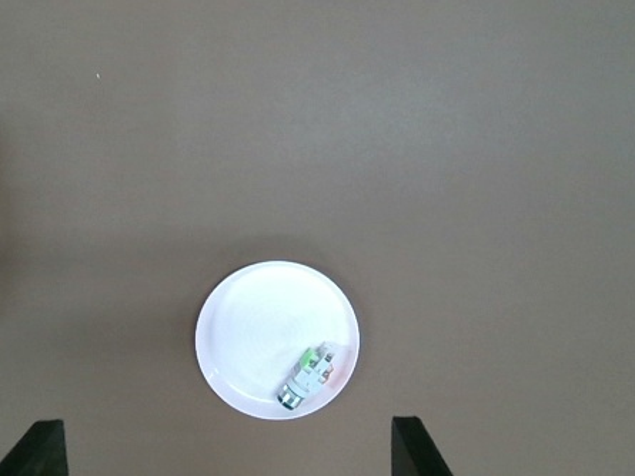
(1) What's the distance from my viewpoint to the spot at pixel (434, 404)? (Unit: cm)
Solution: 66.5 cm
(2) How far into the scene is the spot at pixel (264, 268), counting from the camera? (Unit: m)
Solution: 0.617 m
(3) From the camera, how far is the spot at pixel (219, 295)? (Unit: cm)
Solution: 61.6 cm
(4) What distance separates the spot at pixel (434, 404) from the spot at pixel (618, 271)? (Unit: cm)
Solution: 25.9 cm
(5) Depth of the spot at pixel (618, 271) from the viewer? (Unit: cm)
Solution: 66.1 cm
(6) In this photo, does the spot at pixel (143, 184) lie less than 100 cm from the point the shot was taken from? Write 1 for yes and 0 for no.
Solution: 1
